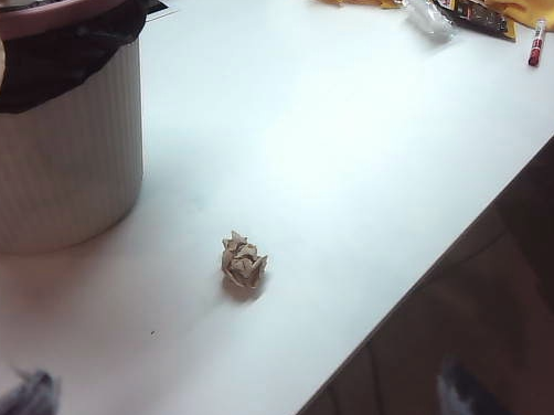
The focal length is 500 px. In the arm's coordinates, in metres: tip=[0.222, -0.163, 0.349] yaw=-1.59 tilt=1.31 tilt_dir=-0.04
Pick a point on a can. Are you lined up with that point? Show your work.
Can: pixel (53, 148)
Where the gripper would land if lowered straight down: below the image
Gap right in the image ≈ -0.157 m
Gap up in the image ≈ 0.245 m
Image right, in the arm's axes = (cos(yaw), sin(yaw)) = (cos(-1.59), sin(-1.59)) = (-0.019, -1.000)
Image up, in the arm's axes = (-sin(yaw), cos(yaw)) = (1.000, -0.019)
Move = gap right * image right + gap up * image up = -0.157 * (-0.019, -1.000) + 0.245 * (1.000, -0.019) = (0.248, 0.152) m
New position = tip + move = (0.222, -0.163) + (0.248, 0.152) = (0.470, -0.011) m
Length of the move = sqrt(0.248^2 + 0.152^2) = 0.291 m
Lined up (within 0.02 m)? 0.291 >= 0.02, so no
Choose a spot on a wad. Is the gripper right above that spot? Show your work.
Wad: pixel (245, 262)
Where the gripper would land if lowered straight down: below the image
Gap right in the image ≈ -0.007 m
Gap up in the image ≈ 0.243 m
Image right, in the arm's axes = (cos(yaw), sin(yaw)) = (cos(-1.59), sin(-1.59)) = (-0.019, -1.000)
Image up, in the arm's axes = (-sin(yaw), cos(yaw)) = (1.000, -0.019)
Move = gap right * image right + gap up * image up = -0.007 * (-0.019, -1.000) + 0.243 * (1.000, -0.019) = (0.243, 0.002) m
New position = tip + move = (0.222, -0.163) + (0.243, 0.002) = (0.465, -0.161) m
Length of the move = sqrt(0.243^2 + 0.002^2) = 0.243 m
Lined up (within 0.02 m)? 0.243 >= 0.02, so no
